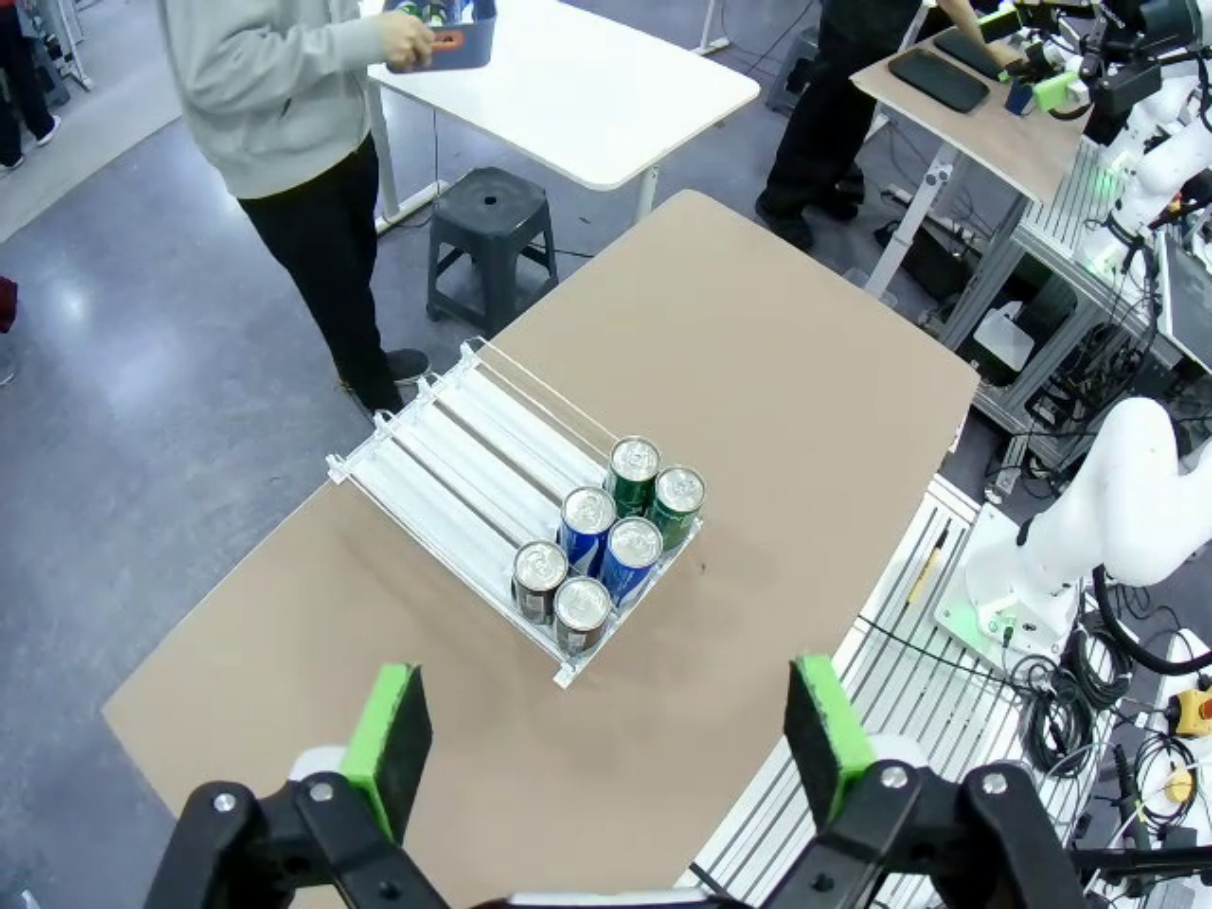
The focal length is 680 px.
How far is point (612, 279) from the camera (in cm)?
99.0
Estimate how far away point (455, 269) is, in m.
2.138
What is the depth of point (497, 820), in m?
0.618
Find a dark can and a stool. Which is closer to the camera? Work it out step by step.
Dark can: at (588, 516), depth ≈ 64.2 cm
Stool: at (489, 216), depth ≈ 170.1 cm
Compare the depths: 64.2 < 170.1
Closer to the camera: dark can
